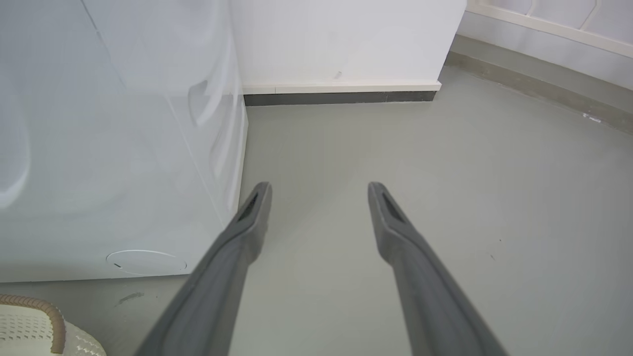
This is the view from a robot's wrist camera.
What depth does the camera see point (461, 79) at? Tell me briefly.
That's 1054mm.

How far into the scene is the pale skirting at (341, 88), counting from the camera? Tell me briefly.
About 841mm from the camera.

In terms of distance from the camera, does the white wall at (346, 39) exceed point (55, 252)? (yes/no)
yes

What's the as-the-crow-flies distance from the pale skirting at (341, 88) to the white wall at (346, 39)? Tell me briefly.
Best guess: 151mm.

Tell me how far into the scene point (62, 87) sits, measured from the camera. Tell me briefly.
167mm, roughly.

So how far away from us is point (493, 50) in this picture? Tell me briefly.
Estimated at 1165mm.

Estimate the distance between the camera and point (158, 53). Tell me briefly.
That's 228mm.

